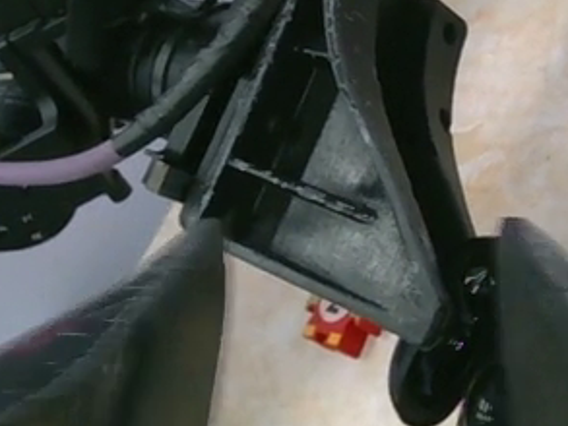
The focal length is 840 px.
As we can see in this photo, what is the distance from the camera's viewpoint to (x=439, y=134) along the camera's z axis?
25.6 cm

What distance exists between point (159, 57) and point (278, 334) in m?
0.201

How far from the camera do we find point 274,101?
0.809 ft

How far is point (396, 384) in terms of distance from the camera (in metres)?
0.214

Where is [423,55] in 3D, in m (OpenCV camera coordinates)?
(0.045, -0.051, 0.264)

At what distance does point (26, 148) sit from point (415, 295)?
17.0 centimetres

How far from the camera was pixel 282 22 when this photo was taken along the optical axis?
246 mm

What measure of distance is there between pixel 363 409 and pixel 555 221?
148 millimetres

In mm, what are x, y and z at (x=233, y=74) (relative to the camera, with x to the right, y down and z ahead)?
(-14, -42, 251)

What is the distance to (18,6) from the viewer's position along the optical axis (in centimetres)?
29.9

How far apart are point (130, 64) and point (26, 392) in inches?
9.72

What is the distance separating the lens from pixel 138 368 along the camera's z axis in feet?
0.286

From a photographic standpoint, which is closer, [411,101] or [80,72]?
[411,101]

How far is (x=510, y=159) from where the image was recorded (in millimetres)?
475

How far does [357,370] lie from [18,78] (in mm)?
262

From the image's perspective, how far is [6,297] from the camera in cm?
78.1

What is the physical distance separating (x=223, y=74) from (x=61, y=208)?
4.74 inches

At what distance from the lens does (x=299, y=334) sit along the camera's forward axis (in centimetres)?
54.2

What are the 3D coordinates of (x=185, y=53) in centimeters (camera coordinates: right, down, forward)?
(-3.3, -5.5, 28.9)
